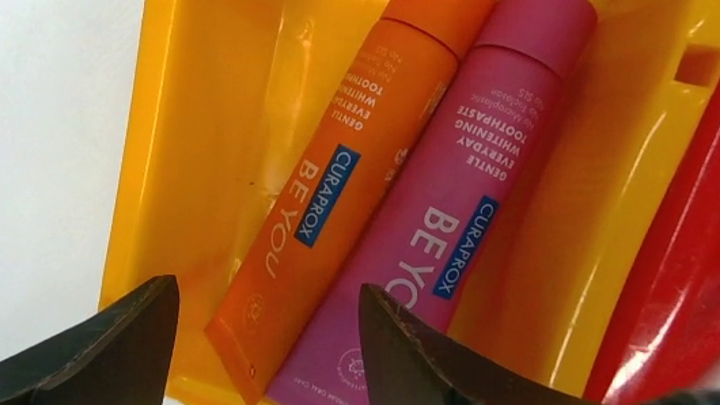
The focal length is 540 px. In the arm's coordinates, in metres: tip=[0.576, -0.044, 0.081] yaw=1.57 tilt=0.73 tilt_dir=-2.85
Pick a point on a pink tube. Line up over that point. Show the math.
Pink tube: pixel (417, 249)
Where the gripper would land: (287, 272)
Gap right in the image ≈ 0.040 m
Gap up in the image ≈ 0.010 m
Image right, in the arm's axes = (cos(yaw), sin(yaw)) = (cos(1.57), sin(1.57)) = (0.001, 1.000)
Image up, in the arm's axes = (-sin(yaw), cos(yaw)) = (-1.000, 0.001)
Move = gap right · image right + gap up · image up = 0.040 · (0.001, 1.000) + 0.010 · (-1.000, 0.001) = (-0.010, 0.040) m
New position = tip + move = (0.576, -0.044) + (-0.010, 0.040) = (0.566, -0.004) m
Distance to move = √((-0.010)² + 0.040²) = 0.041 m
Lined up already (within 0.02 m)? 0.041 ≥ 0.02, so no
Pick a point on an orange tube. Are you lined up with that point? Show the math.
Orange tube: pixel (405, 63)
Where the gripper would land: (287, 272)
Gap right in the image ≈ 0.034 m
Gap up in the image ≈ 0.064 m
Image right, in the arm's axes = (cos(yaw), sin(yaw)) = (cos(1.57), sin(1.57)) = (0.001, 1.000)
Image up, in the arm's axes = (-sin(yaw), cos(yaw)) = (-1.000, 0.001)
Move = gap right · image right + gap up · image up = 0.034 · (0.001, 1.000) + 0.064 · (-1.000, 0.001) = (-0.064, 0.034) m
New position = tip + move = (0.576, -0.044) + (-0.064, 0.034) = (0.512, -0.010) m
Distance to move = √((-0.064)² + 0.034²) = 0.072 m
Lined up (within 0.02 m)? 0.072 ≥ 0.02, so no
